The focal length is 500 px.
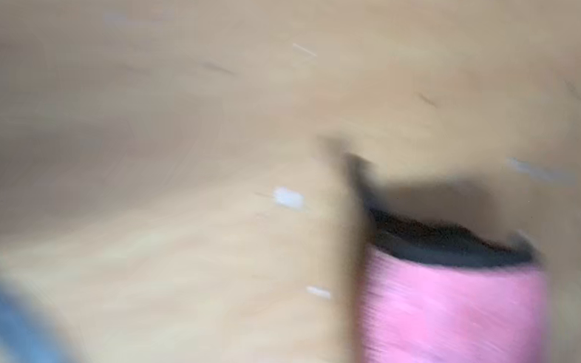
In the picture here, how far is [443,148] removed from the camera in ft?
0.958

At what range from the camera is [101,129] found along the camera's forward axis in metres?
0.208

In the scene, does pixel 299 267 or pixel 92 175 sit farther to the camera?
pixel 299 267

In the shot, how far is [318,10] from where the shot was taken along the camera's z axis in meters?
0.267

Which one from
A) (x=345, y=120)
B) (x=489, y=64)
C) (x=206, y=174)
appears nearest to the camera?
(x=206, y=174)

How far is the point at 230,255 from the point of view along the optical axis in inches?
8.85

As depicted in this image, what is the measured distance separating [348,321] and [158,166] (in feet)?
0.380

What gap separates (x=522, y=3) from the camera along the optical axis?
1.132 feet

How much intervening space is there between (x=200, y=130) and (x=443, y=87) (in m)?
0.154

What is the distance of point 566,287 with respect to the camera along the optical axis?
322 millimetres

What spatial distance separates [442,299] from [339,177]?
0.075 m

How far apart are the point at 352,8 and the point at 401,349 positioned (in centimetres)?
17.0

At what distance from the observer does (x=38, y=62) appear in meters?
0.201

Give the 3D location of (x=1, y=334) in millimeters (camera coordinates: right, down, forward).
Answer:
(-106, 53, 181)

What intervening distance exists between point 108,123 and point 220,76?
2.23 inches

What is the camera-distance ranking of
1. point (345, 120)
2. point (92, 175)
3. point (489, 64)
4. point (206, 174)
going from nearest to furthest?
point (92, 175)
point (206, 174)
point (345, 120)
point (489, 64)

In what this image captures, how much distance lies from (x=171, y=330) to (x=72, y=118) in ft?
0.301

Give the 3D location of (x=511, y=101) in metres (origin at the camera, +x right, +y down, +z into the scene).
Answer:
(0.144, -0.048, 0.325)

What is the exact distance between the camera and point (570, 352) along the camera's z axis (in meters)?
0.314

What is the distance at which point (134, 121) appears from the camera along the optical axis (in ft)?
0.704

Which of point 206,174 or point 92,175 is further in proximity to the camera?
point 206,174

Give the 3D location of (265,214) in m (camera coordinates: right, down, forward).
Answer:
(-0.012, 0.015, 0.236)

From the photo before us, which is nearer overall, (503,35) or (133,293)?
(133,293)
